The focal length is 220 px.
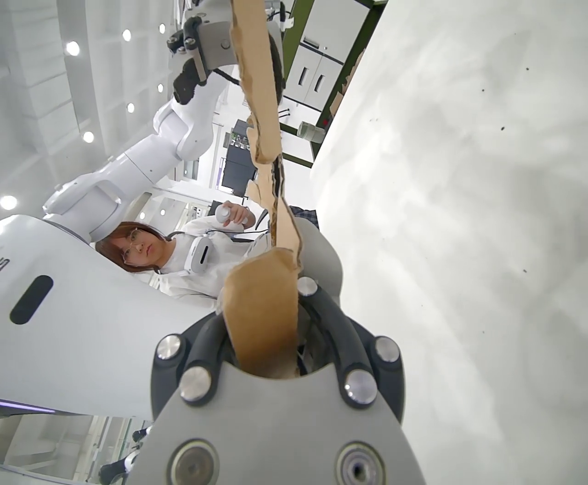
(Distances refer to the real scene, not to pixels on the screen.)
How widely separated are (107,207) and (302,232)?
0.521m

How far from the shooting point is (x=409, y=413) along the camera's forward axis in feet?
0.672

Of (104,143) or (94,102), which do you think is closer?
(94,102)

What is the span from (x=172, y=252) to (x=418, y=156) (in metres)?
0.842

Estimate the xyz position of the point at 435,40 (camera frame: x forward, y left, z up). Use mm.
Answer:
(266, -201, 252)

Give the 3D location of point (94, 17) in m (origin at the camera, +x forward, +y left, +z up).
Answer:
(3.035, 2.988, 3.348)

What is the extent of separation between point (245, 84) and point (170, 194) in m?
5.689

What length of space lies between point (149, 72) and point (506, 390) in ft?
21.309

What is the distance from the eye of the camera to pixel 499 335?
0.149 m

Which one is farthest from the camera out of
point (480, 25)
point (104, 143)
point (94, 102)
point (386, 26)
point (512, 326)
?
point (104, 143)

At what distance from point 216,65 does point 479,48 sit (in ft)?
0.901

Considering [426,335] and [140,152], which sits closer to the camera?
[426,335]

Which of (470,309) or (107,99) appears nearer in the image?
(470,309)

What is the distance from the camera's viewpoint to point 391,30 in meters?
0.375

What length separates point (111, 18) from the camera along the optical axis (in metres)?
3.316

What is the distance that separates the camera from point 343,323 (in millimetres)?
76

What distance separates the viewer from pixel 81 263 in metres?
0.333

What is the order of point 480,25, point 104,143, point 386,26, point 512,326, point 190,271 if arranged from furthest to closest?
point 104,143, point 190,271, point 386,26, point 480,25, point 512,326

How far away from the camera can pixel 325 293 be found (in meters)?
0.090

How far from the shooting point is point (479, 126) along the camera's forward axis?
19.6cm

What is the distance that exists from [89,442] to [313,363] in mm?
5664

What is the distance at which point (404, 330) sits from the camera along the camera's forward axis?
0.783 ft

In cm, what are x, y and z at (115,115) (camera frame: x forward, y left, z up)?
(410.5, 331.8, 222.4)
